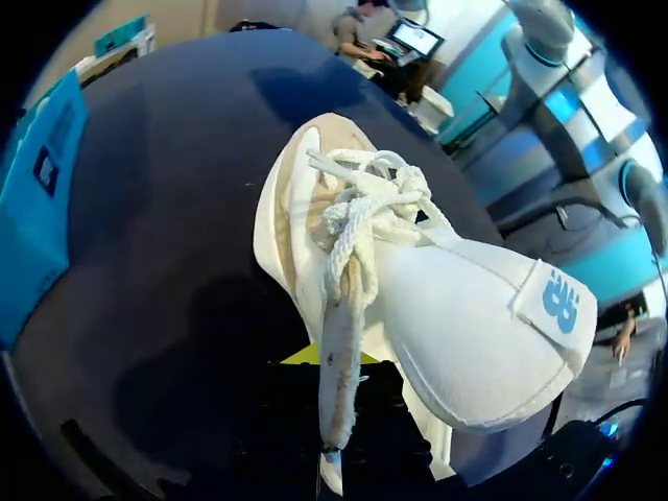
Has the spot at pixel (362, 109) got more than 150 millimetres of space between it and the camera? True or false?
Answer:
true
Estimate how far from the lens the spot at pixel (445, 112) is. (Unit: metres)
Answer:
1.373 metres
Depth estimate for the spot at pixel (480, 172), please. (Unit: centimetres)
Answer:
58.9 centimetres
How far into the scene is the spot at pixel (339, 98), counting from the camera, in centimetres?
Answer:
33.5 centimetres
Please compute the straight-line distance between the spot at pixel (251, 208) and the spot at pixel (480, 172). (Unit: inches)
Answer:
29.1 inches
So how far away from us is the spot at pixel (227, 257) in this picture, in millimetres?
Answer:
185 millimetres
